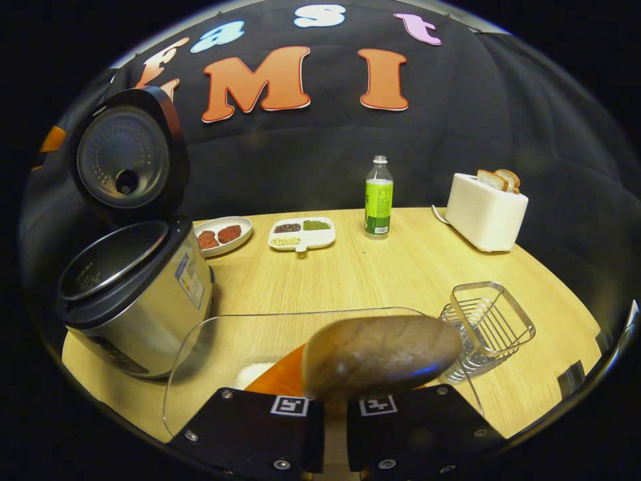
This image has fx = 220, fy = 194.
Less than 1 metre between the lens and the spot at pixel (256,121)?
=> yes
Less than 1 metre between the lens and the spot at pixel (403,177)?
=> yes
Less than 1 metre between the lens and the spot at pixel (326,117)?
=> yes
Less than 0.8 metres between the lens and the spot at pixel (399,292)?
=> yes
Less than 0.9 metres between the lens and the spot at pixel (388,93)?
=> yes
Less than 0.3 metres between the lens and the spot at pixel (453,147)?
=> no
